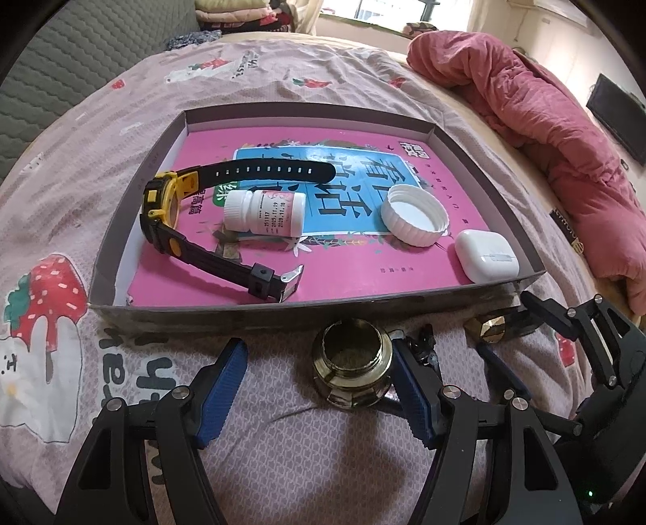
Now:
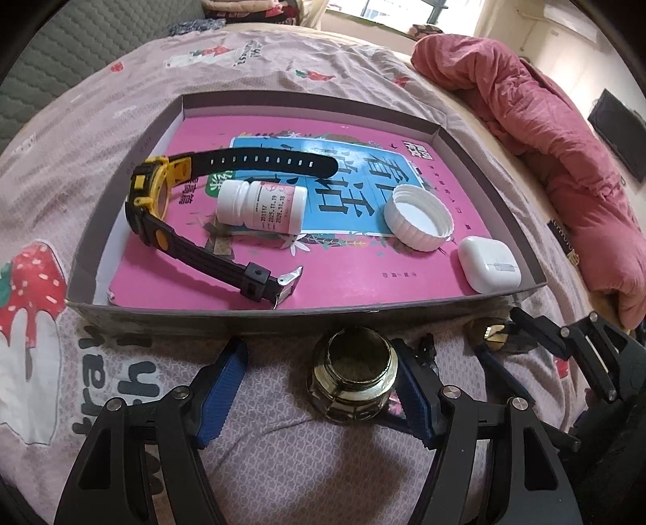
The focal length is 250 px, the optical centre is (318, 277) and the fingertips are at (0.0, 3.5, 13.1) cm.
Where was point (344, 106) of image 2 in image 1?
[341, 112]
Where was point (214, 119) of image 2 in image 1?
[217, 132]
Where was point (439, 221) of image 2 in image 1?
[434, 217]
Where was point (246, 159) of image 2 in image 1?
[248, 170]
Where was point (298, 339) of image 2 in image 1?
[301, 333]
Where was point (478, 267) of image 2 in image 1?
[474, 259]
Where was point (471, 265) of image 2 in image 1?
[467, 257]
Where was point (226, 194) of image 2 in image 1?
[231, 203]
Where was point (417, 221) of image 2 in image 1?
[413, 218]
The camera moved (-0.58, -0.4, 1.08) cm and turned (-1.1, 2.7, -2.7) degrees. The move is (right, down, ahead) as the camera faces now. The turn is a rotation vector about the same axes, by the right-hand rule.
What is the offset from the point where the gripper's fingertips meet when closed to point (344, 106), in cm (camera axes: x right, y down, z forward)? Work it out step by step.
Same point in image 1: (341, 112)
Lens distortion: too large to triangulate
Estimated depth ≈ 22.0 cm
Right of the camera ≈ 2.7 cm
Down from the camera ≈ -18.2 cm
Offset = (right, down, depth) - fingertips = (2.7, -18.2, 22.0) - (0.0, 3.5, 13.1) = (2.7, -21.7, 8.9) cm
Between the fingers? no
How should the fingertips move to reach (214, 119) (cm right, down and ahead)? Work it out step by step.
Same point in image 1: (217, 132)
Lens distortion: too large to triangulate
Estimated depth ≈ 19.7 cm
Right of the camera ≈ -10.4 cm
Down from the camera ≈ -15.8 cm
Offset = (right, down, depth) - fingertips = (-10.4, -15.8, 19.7) - (0.0, 3.5, 13.1) = (-10.4, -19.3, 6.6) cm
Between the fingers? no
